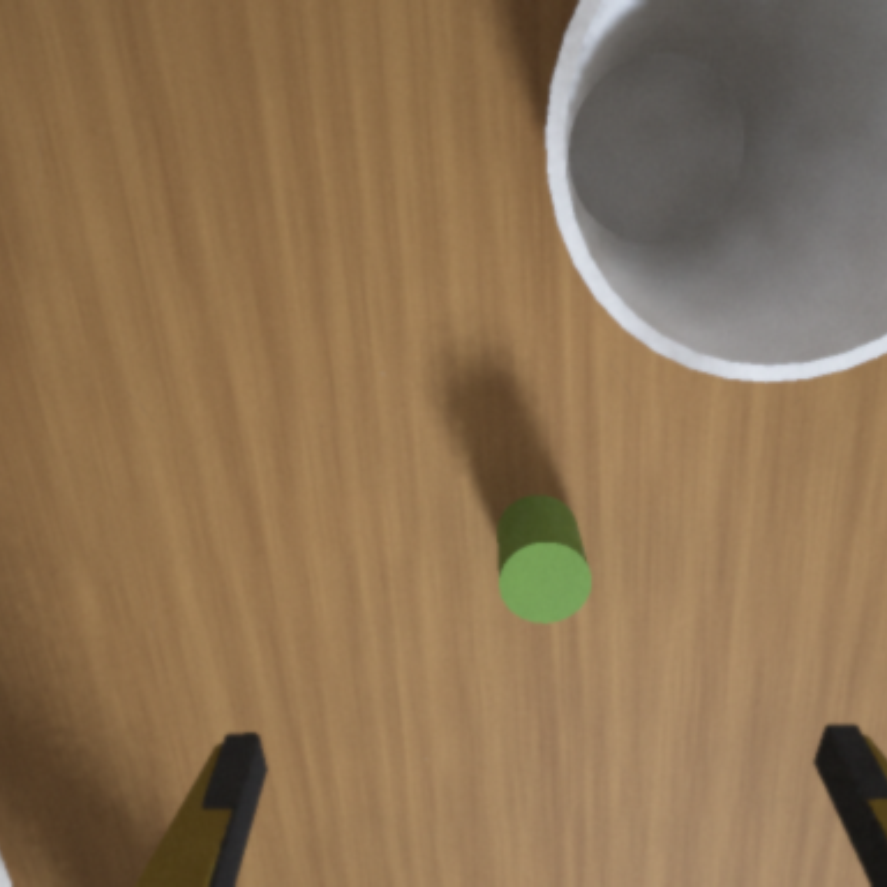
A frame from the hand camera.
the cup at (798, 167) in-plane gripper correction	right by 75 millimetres / up by 72 millimetres
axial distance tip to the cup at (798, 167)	122 millimetres
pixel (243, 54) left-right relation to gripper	left
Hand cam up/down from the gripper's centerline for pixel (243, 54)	up
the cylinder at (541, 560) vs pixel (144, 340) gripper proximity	the cylinder at (541, 560)
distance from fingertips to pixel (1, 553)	246 millimetres
